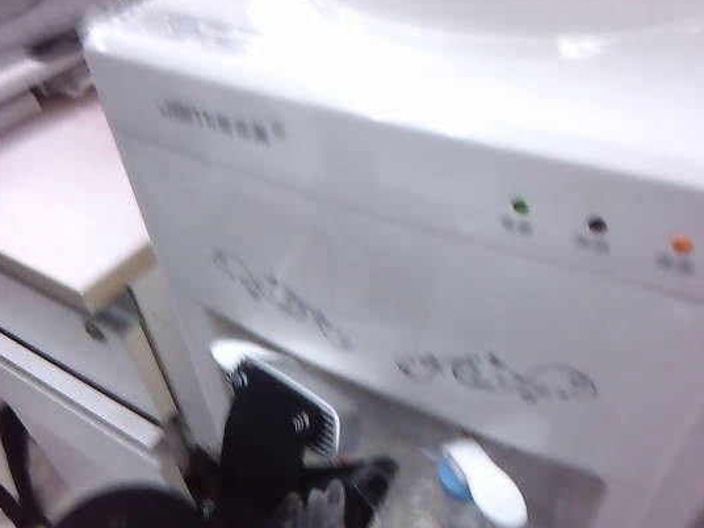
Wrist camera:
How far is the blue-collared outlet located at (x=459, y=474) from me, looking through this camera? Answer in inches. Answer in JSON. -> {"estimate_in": 11.2}
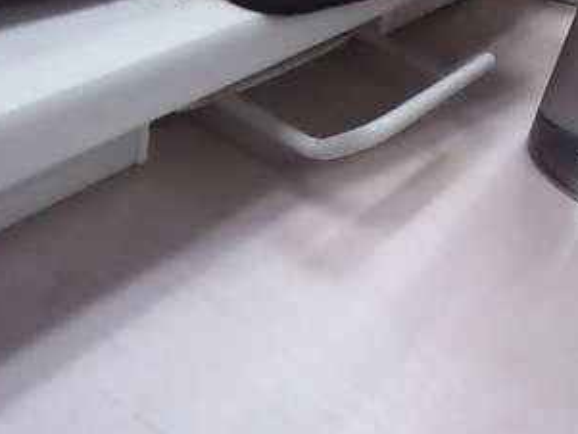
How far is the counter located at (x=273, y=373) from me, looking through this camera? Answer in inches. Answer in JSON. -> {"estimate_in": 8.3}
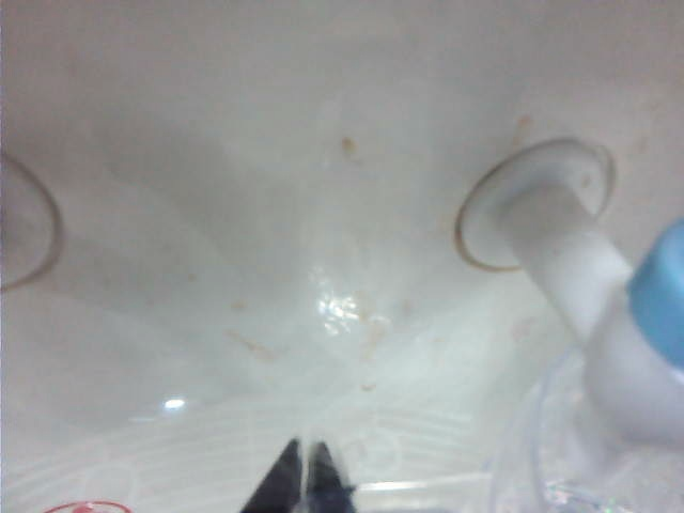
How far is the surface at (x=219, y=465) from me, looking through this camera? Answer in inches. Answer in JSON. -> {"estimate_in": 5.6}
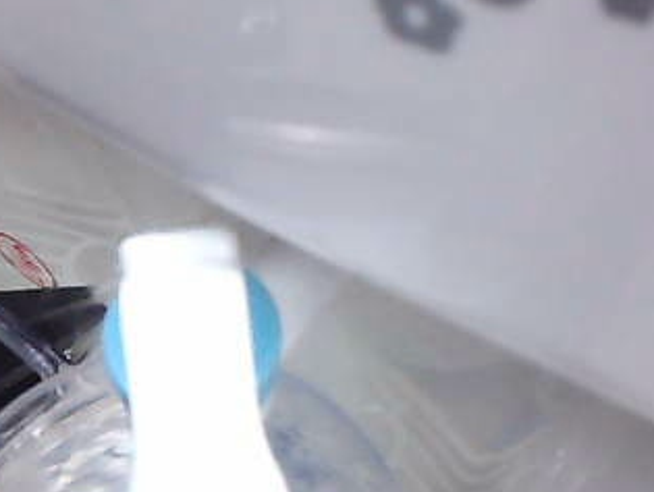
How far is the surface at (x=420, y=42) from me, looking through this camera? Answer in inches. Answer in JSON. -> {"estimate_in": 2.6}
